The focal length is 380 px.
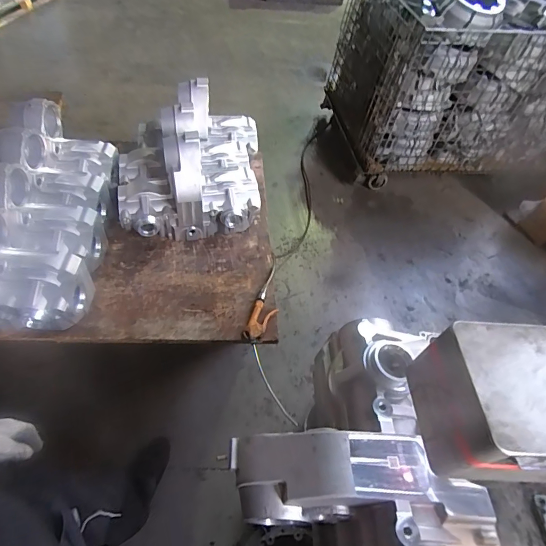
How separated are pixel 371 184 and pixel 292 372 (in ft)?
4.424

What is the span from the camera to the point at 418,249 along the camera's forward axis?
88.58 inches

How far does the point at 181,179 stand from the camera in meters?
1.167

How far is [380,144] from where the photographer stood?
2199 mm

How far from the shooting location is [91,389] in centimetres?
173.9

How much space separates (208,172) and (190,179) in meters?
0.135

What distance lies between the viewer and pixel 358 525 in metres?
0.599

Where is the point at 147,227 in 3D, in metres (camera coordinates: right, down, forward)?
(-0.418, -0.151, 1.221)

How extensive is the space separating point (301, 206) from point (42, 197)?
1495 mm

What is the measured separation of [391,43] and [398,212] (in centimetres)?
93.4

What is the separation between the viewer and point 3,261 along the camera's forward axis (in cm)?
95.2

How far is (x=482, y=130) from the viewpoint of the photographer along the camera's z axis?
88.93 inches

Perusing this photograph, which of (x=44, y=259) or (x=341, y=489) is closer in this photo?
(x=341, y=489)

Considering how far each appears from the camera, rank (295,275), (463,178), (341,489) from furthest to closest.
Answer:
(463,178) > (295,275) > (341,489)

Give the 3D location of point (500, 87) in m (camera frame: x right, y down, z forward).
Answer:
(1.151, -0.954, 2.032)

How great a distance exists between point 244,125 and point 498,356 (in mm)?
1389

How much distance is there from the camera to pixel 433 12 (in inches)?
67.74

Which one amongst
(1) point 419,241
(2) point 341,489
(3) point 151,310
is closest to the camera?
(2) point 341,489

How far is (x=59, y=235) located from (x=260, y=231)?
674 mm

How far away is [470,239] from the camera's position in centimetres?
240.7

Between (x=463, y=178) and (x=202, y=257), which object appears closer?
(x=202, y=257)

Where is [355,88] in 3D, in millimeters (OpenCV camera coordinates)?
(532, -1228, 2535)
